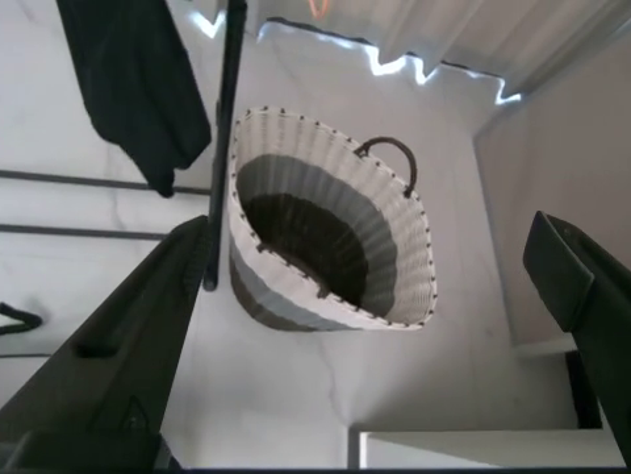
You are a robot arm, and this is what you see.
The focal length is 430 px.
(1) Is the point at column 325, row 69 nearer to the camera than the point at column 254, row 445, or the other way round?
Solution: point at column 254, row 445
(2) I need to know which is nearer the camera, the point at column 558, row 57 or the point at column 221, row 410.
Solution: point at column 221, row 410
(3) How much depth separates the point at column 159, row 41 from the point at column 259, row 440 in cm?
Solution: 63.6
(4) What depth does the camera see the point at column 285, row 38 at in cm?
Solution: 150.5
(5) Quick check: how far is the point at column 558, row 57 from the point at column 325, row 69 in cm?
Solution: 88.2
(6) What's the 3D distance the point at column 259, row 440 to the point at column 285, row 38 in cm?
Solution: 128.1
